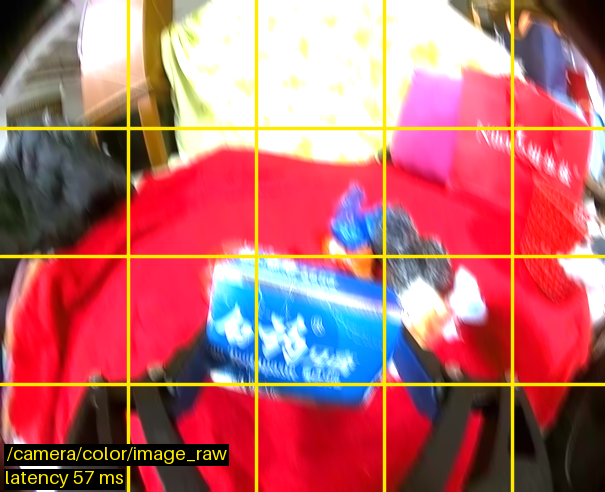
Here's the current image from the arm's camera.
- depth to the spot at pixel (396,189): 19 inches
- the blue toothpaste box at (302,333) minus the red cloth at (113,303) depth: -7 inches
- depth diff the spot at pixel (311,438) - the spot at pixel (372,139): -27 inches
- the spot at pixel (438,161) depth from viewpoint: 20 inches
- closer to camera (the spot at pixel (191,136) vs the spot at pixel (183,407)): the spot at pixel (183,407)
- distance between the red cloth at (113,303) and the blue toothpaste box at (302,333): 14 inches
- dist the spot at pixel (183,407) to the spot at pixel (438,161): 27 inches
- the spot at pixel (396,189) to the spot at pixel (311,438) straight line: 20 inches
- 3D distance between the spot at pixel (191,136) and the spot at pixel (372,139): 31 inches
